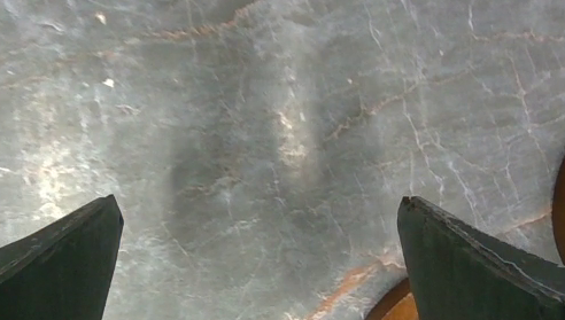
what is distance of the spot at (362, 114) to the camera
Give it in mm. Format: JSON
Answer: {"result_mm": 196}
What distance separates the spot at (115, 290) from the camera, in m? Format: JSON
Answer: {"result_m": 0.196}
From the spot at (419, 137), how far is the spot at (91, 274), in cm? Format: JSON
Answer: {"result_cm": 13.4}
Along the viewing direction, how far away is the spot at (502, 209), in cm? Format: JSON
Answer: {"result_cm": 20.8}
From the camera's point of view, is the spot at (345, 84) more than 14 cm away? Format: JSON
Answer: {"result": true}
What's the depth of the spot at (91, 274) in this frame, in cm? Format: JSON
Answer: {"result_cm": 12.3}
